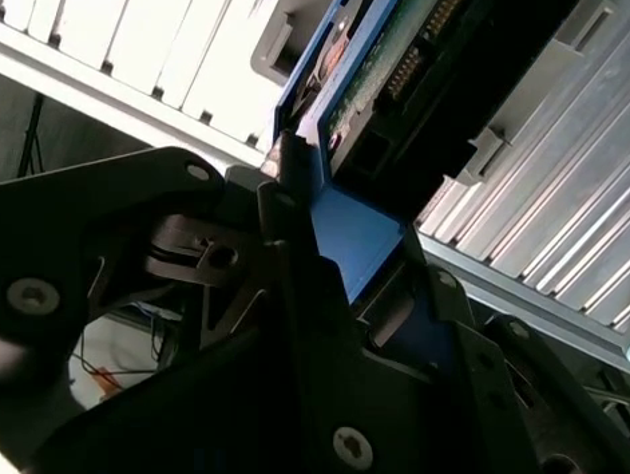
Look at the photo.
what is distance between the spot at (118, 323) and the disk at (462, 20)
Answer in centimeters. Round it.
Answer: It's about 140 cm.
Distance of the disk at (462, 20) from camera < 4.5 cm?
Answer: No.
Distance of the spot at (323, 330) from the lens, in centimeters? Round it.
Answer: Approximately 8 cm.
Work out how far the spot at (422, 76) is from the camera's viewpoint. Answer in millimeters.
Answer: Maybe 117 mm.
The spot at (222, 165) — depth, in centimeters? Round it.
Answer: I'd estimate 43 cm.
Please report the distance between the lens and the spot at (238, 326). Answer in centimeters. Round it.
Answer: Approximately 10 cm.
